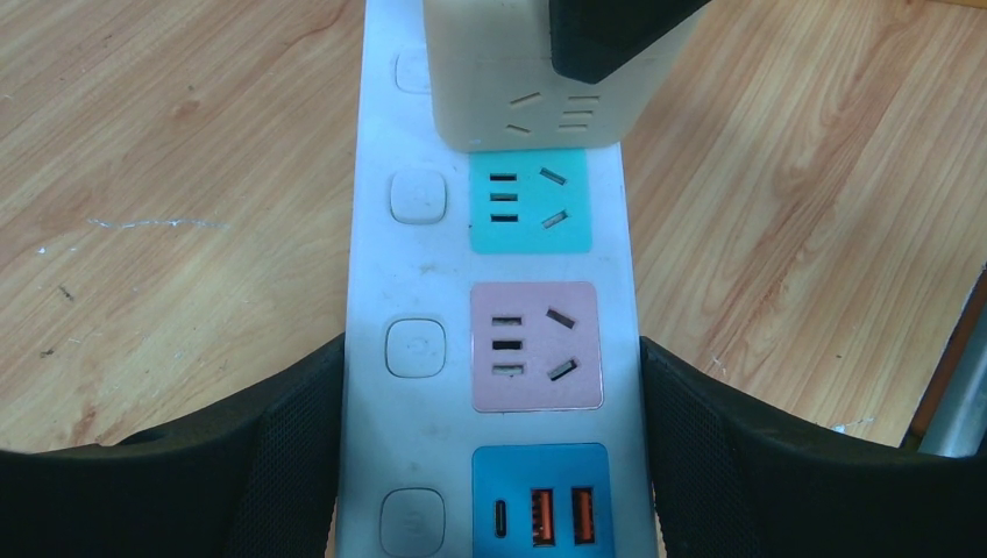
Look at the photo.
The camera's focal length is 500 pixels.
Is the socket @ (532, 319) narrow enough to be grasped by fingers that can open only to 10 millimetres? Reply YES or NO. NO
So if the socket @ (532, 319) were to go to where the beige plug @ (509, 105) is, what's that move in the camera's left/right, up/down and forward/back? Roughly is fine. left by 6 millimetres, up by 52 millimetres, back by 10 millimetres
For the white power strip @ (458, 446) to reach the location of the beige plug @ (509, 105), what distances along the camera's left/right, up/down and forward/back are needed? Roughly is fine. right by 12 millimetres, up by 82 millimetres, back by 1 millimetre
